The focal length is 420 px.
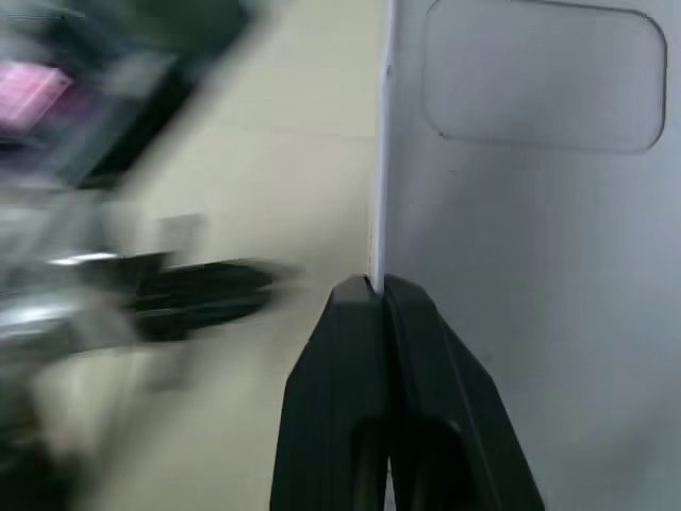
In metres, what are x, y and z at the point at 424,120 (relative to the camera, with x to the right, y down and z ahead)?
(0.030, -0.044, 0.139)

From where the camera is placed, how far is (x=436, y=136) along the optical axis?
0.136m

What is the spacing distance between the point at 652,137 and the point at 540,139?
51mm

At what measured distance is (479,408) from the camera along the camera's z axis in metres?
0.061

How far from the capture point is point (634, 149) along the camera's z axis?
151 millimetres

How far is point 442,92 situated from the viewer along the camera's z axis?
5.54 inches

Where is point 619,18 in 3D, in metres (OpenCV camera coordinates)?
(0.105, -0.088, 0.153)

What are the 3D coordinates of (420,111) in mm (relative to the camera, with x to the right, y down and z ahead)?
(29, -48, 140)

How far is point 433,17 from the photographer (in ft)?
0.482

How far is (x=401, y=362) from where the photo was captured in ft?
0.219

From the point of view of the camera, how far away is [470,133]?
135 mm

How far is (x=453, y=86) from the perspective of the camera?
141 mm

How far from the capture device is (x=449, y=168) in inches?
5.23
